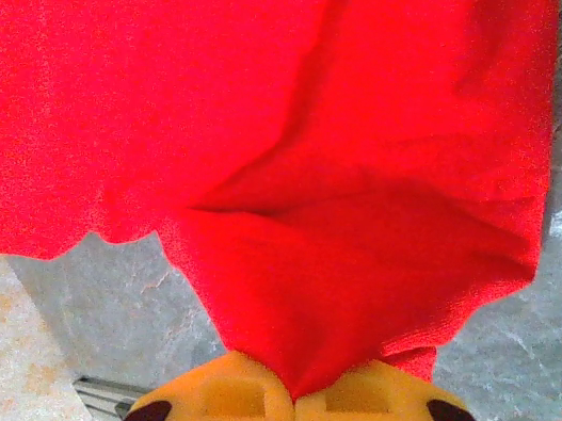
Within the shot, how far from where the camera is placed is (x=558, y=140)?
0.373 ft

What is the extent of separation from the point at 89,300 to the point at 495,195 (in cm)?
44.8

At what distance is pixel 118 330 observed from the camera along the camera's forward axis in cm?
44.4

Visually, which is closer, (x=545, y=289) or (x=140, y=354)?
(x=545, y=289)

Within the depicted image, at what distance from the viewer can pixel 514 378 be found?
15.8 centimetres

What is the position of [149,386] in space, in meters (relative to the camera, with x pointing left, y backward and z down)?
(0.142, -0.462, 0.191)

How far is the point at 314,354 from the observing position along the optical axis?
0.081 metres

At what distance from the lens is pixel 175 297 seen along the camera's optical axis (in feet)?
1.049

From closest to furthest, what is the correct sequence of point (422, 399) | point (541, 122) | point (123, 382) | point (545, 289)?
point (422, 399) < point (541, 122) < point (545, 289) < point (123, 382)

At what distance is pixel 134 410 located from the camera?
63 mm

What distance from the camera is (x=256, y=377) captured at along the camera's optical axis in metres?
0.072

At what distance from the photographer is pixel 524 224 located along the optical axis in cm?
12.4

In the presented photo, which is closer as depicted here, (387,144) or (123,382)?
(387,144)

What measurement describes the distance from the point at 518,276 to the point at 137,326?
35.8 centimetres

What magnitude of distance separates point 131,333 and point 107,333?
0.073 metres

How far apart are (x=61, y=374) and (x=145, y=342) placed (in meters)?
0.439

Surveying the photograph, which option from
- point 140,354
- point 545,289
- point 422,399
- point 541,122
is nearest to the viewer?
point 422,399

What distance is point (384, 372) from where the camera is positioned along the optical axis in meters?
0.073

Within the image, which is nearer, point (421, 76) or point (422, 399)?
point (422, 399)

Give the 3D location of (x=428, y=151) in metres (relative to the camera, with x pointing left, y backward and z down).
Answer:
(-0.047, -0.129, -0.019)

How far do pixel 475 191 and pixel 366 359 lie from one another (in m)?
0.074

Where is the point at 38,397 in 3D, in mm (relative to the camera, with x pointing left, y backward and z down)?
(398, -707, 307)
